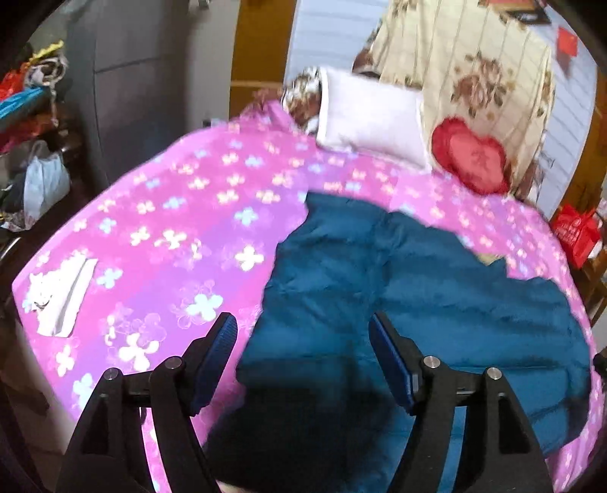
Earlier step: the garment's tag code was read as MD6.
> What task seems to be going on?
The grippers seem to be folding or laying out a padded garment on a bed.
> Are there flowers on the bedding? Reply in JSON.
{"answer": "yes"}
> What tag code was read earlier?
The tag code read earlier was MD6.
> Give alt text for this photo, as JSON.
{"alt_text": "Two black grippers over a teal padded garment on a bed with a pink flowered cover"}
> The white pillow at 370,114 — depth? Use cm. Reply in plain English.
Its depth is about 64.2 centimetres.
